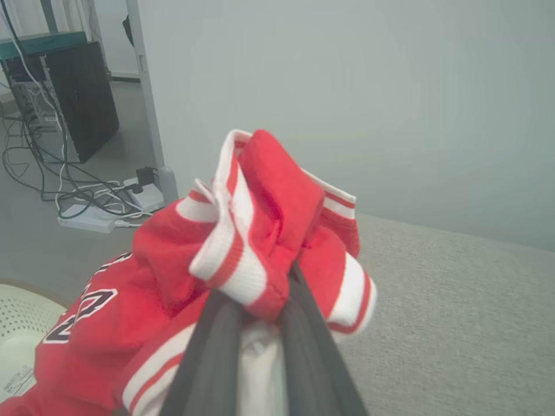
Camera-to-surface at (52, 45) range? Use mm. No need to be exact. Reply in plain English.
Relative to the camera, the surface at (52, 45) sits at a depth of 1076 millimeters.
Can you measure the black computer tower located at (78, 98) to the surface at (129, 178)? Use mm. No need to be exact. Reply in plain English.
A straight line from the black computer tower located at (78, 98) to the surface at (129, 178) would be 463 millimeters long.
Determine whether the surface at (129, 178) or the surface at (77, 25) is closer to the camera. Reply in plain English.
In this photo, of the surface at (129, 178) and the surface at (77, 25), the one closer to the camera is the surface at (129, 178).
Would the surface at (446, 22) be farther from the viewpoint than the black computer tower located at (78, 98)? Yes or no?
No
